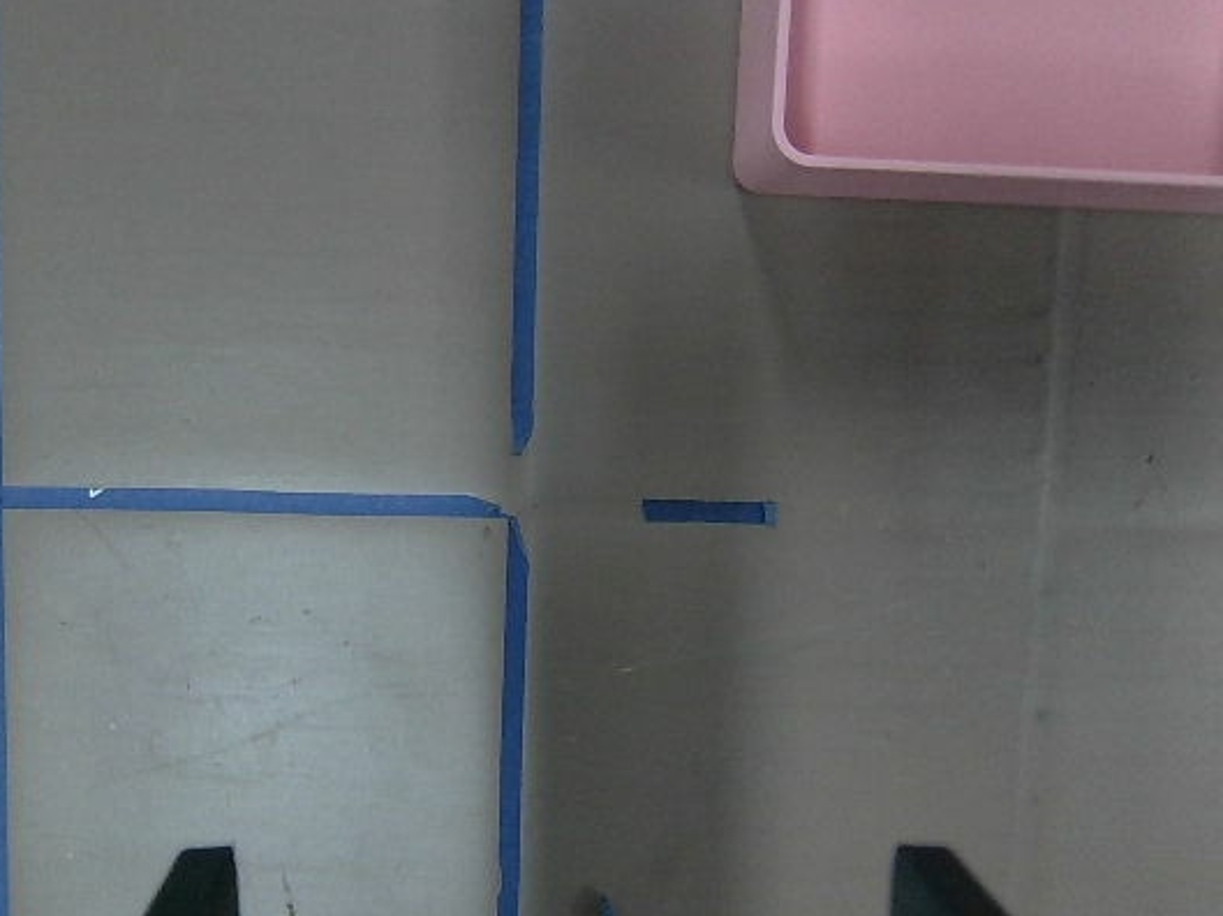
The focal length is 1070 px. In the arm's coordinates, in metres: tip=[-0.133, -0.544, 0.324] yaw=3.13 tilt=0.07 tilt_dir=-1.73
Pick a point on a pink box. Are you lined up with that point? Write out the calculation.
Pink box: pixel (932, 58)
Where the gripper would land: (515, 573)
Error right in the image ≈ 0.187 m
Error up in the image ≈ 0.222 m
Image right, in the arm's axes = (cos(yaw), sin(yaw)) = (cos(3.13), sin(3.13)) = (-1.000, 0.012)
Image up, in the arm's axes = (-sin(yaw), cos(yaw)) = (-0.012, -1.000)
Move = error right * image right + error up * image up = 0.187 * (-1.000, 0.012) + 0.222 * (-0.012, -1.000) = (-0.190, -0.220) m
Goal = tip + move = (-0.133, -0.544) + (-0.190, -0.220) = (-0.323, -0.764) m
Distance to move = sqrt((-0.190)^2 + (-0.220)^2) = 0.291 m
Lined up (within 0.02 m)? 0.291 >= 0.02, so no
